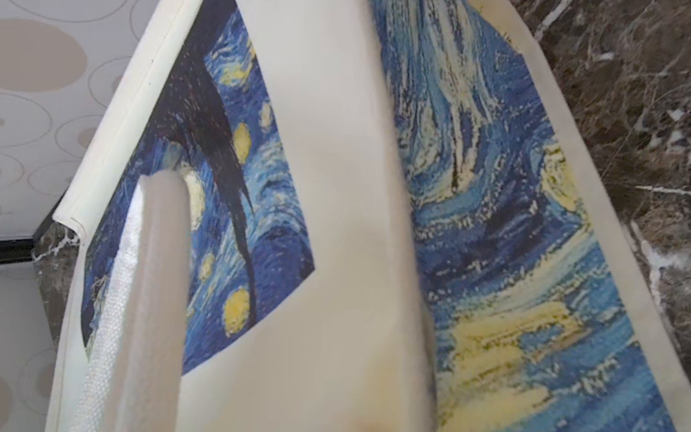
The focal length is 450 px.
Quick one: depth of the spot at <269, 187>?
Maybe 0.140 m.

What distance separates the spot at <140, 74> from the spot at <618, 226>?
Just about 0.265 m.

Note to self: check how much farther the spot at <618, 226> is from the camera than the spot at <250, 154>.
That's about 0.088 m.

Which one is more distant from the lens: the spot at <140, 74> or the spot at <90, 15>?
It's the spot at <90, 15>.

